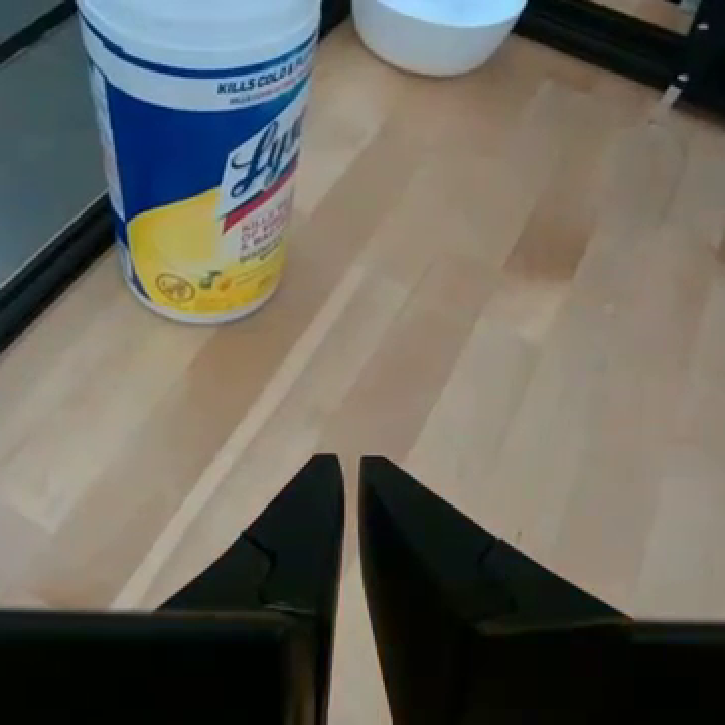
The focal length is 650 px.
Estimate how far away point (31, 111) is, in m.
1.754
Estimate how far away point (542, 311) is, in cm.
45.2
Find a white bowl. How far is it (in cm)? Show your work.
Position in the image: (433, 37)
Opposite edges: (361, 38), (506, 38)
Size in pixels = 506 - 361 = 145 px
Actual size ≈ 12.5 cm
Distance = focal length × actual size / size in pixels = 650 × 12.5 / 145 = 56.0 cm
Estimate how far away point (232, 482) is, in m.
0.362
